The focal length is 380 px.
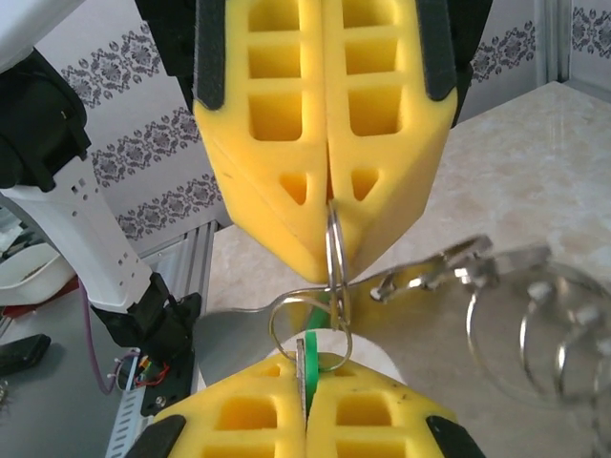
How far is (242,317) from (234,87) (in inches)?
20.40

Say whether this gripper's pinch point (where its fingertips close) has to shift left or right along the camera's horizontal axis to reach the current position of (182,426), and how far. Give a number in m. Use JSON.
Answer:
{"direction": "left", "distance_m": 0.021}

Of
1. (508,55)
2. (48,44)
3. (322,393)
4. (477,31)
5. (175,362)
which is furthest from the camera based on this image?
(508,55)

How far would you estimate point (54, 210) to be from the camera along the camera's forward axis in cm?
34.1

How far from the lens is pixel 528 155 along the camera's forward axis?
22.21 inches

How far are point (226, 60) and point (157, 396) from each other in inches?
21.08

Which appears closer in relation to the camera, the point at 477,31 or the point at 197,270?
the point at 477,31

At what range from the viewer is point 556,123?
59.0 centimetres

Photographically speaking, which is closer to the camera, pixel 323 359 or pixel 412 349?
pixel 323 359

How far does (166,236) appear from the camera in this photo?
0.823 meters

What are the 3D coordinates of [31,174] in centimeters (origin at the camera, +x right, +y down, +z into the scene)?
(-22.2, -4.8, 30.0)

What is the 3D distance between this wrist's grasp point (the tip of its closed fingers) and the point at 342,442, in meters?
0.036

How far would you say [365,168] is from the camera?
0.227 ft

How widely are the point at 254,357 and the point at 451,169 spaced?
42.4 cm

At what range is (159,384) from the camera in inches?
20.47

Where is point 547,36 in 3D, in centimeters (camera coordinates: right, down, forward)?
(43.3, -35.1, 66.5)

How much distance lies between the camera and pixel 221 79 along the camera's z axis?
74 mm

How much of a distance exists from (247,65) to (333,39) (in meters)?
0.018

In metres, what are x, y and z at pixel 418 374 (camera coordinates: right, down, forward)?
(0.118, 0.148, 0.391)

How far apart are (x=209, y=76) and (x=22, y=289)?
911 mm

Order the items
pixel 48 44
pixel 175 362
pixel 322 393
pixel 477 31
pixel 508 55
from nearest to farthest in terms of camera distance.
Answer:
pixel 322 393, pixel 477 31, pixel 175 362, pixel 48 44, pixel 508 55

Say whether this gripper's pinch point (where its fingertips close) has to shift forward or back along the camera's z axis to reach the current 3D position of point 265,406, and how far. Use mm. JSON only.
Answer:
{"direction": "back", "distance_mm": 22}

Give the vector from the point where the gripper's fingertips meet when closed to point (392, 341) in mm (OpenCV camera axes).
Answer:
(100, 89, 338)

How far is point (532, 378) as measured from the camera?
0.345m

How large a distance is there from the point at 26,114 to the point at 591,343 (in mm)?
526

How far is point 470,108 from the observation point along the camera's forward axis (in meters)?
0.745

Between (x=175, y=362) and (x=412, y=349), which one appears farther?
(x=175, y=362)
